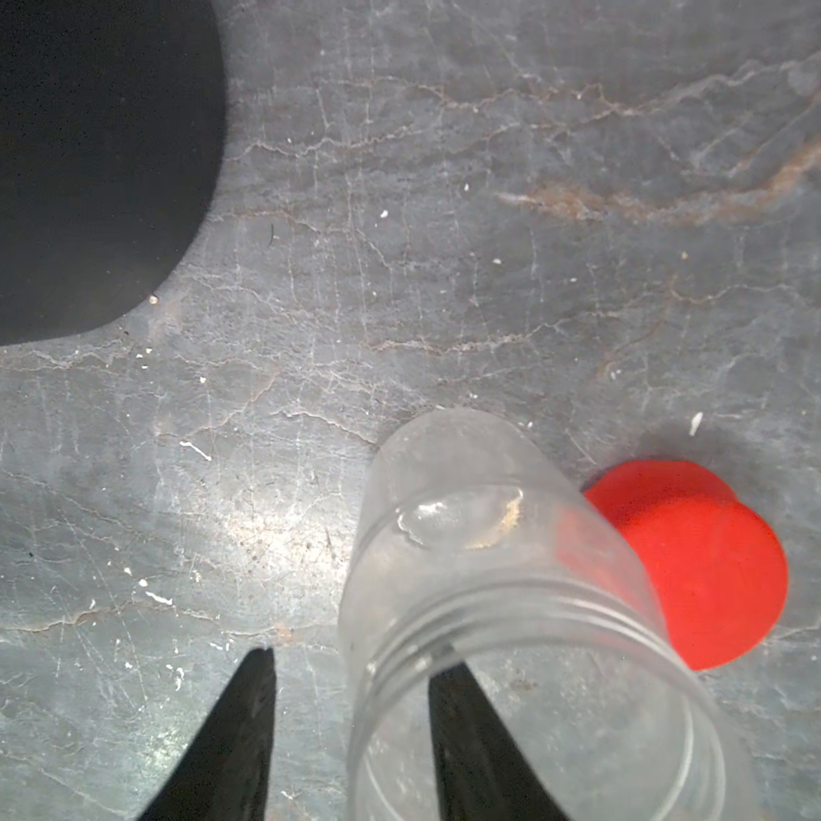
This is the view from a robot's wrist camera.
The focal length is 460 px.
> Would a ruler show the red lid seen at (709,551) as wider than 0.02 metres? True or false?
True.
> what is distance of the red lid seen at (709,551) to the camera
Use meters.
0.159
